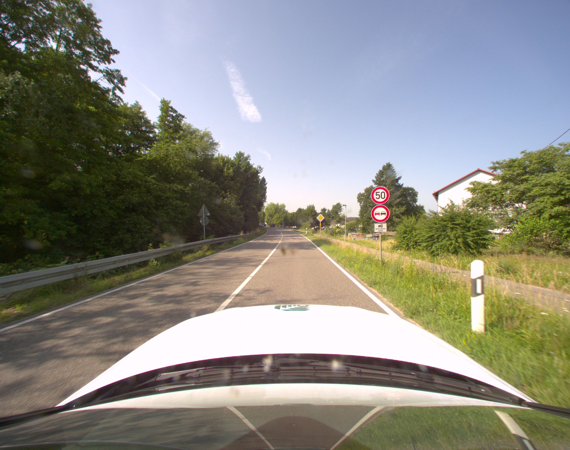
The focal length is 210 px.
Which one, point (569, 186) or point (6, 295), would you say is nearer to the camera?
point (6, 295)

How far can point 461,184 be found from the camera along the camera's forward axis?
106ft

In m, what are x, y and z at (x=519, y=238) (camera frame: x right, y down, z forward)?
(10.40, 0.68, 9.63)

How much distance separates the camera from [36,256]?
13343mm

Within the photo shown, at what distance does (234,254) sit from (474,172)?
36.8 metres

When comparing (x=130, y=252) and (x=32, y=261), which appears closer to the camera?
(x=32, y=261)

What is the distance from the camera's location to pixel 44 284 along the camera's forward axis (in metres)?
4.38

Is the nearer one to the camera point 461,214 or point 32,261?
point 461,214

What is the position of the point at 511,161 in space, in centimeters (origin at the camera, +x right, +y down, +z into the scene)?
(1186, -327, 1136)

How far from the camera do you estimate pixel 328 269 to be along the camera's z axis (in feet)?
25.0

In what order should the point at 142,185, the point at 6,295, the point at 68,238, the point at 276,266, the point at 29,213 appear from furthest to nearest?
1. the point at 142,185
2. the point at 68,238
3. the point at 29,213
4. the point at 276,266
5. the point at 6,295

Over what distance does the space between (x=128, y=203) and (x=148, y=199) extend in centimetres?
168

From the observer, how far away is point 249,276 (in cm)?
664

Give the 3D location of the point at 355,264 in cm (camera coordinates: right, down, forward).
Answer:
(248, 152, 803)

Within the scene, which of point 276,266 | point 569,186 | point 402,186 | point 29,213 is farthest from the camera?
point 402,186

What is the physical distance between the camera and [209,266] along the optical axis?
28.0 feet

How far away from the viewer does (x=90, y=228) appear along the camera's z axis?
46.1 feet

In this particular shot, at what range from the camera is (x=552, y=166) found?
10.2m

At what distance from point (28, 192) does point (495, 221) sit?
2616 centimetres

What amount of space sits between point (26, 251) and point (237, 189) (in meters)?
26.4

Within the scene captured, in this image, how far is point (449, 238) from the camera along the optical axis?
35.8ft

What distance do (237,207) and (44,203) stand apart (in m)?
23.5

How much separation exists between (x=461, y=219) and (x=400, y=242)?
13.1 ft
